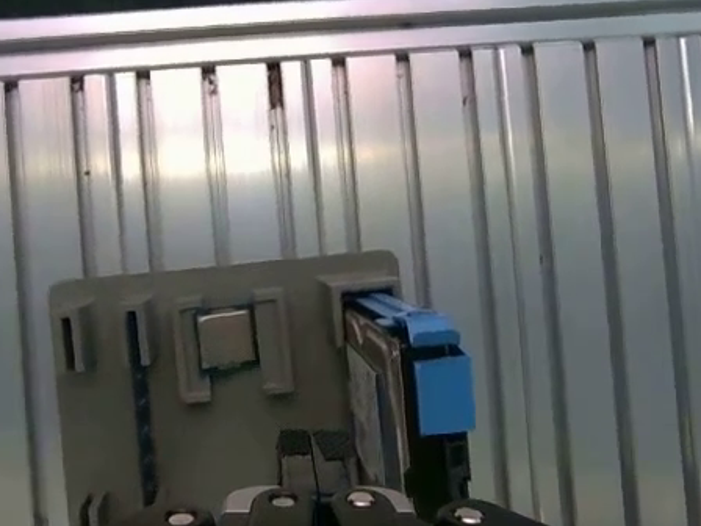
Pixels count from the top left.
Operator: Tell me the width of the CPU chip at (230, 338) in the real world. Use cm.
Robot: About 3.2 cm.
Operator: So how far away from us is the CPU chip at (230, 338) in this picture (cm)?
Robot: About 35.6 cm.
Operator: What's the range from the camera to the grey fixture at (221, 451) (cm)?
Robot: About 36.2 cm.
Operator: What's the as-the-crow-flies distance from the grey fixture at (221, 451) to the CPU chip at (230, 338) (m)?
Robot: About 0.068 m.
